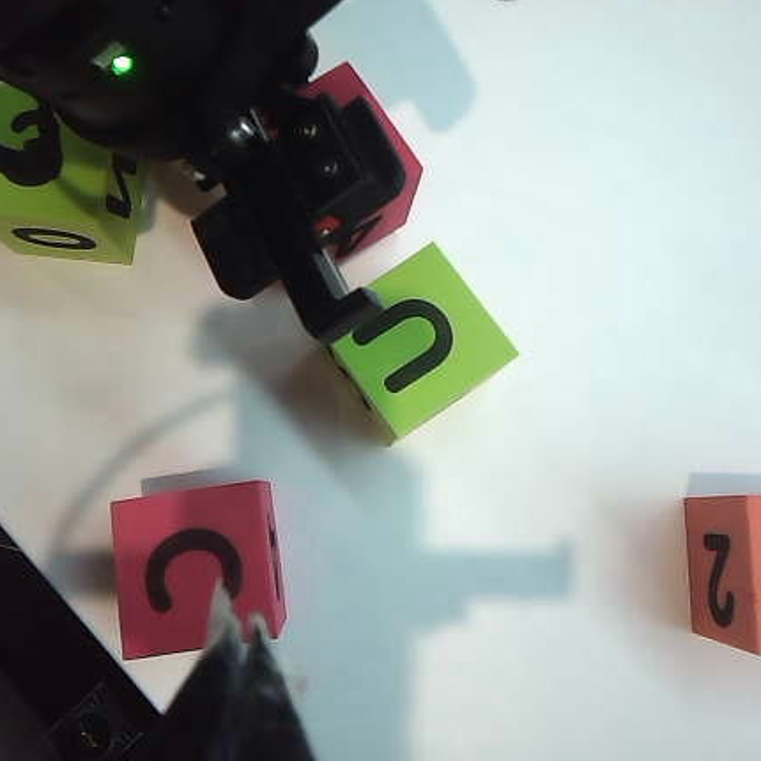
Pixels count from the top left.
Q1. left or right to line up w/ the lime green cube at (434, 344)? Tell me briefly.
A1. The answer is right.

Q2. The lime green cube at (434, 344): how far in front of the fingers, along the direction the hand points in mm? Tell me briefly.
A2. Still 174 millimetres.

